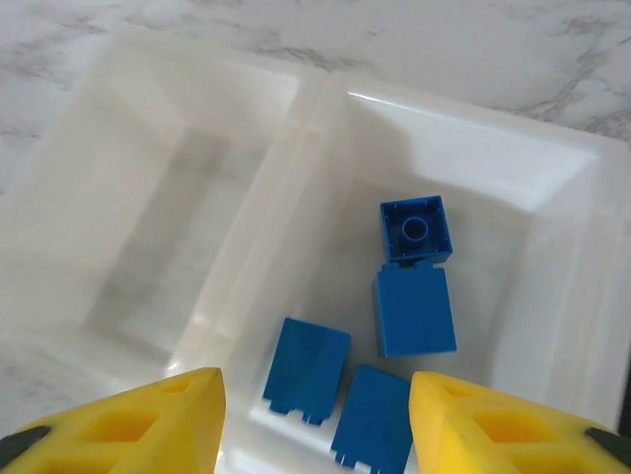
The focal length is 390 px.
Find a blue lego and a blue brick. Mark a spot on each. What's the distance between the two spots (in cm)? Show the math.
Blue lego: at (306, 372), depth ~ 17.5 cm
Blue brick: at (410, 296), depth ~ 17.9 cm
Gap in the image plane ~ 5.9 cm
Depth gap = 17.9 - 17.5 = 0.4 cm
Straight-line distance = sqrt(gap in the image plane**2 + depth gap**2) = sqrt(5.9**2 + 0.4**2) = 5.9 cm
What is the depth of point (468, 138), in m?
0.160
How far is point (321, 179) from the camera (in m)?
0.172
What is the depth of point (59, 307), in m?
0.212
